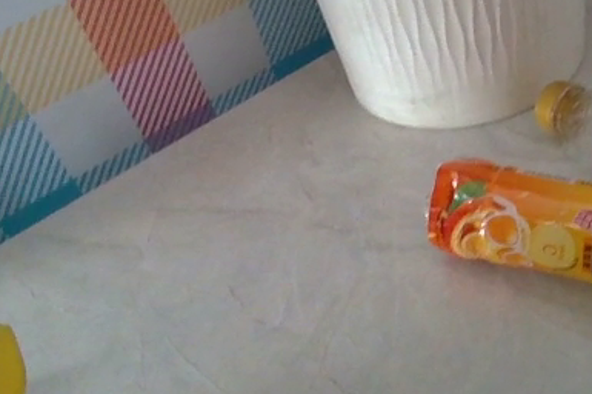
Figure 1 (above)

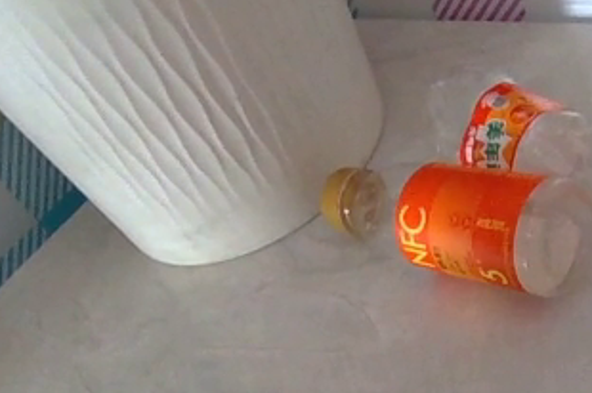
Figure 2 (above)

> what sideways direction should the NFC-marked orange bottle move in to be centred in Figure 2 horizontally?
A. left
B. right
A.
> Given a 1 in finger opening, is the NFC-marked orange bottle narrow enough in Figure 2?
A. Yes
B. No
B.
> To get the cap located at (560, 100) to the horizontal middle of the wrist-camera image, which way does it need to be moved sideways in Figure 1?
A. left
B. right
A.
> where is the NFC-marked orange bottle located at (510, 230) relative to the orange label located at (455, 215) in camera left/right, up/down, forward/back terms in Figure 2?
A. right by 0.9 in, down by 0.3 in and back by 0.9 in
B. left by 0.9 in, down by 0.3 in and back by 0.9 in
A.
